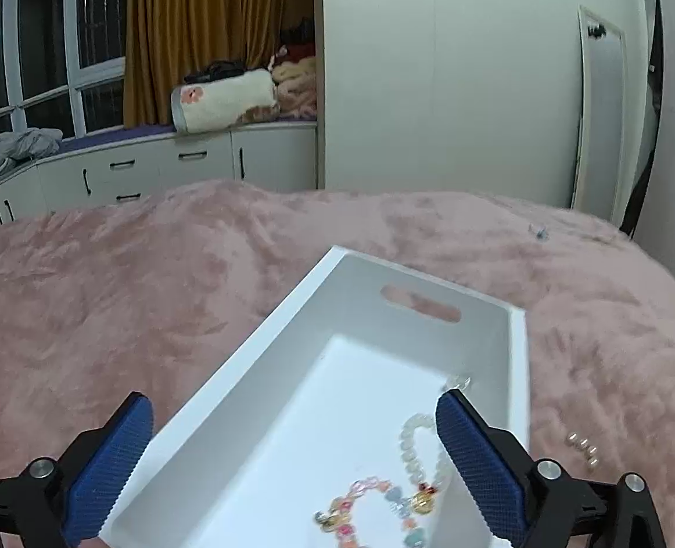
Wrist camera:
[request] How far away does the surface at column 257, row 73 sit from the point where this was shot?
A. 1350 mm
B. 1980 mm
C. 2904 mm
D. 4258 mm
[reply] A. 1350 mm
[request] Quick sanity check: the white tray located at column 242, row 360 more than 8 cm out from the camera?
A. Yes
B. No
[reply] A. Yes
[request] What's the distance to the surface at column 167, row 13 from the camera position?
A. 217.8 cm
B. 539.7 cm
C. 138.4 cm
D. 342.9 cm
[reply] C. 138.4 cm
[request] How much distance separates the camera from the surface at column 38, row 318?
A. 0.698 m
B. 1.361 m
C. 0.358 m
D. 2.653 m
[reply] C. 0.358 m
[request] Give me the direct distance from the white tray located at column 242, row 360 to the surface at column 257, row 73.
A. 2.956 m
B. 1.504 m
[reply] B. 1.504 m
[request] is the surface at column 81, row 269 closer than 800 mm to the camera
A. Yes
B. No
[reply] A. Yes
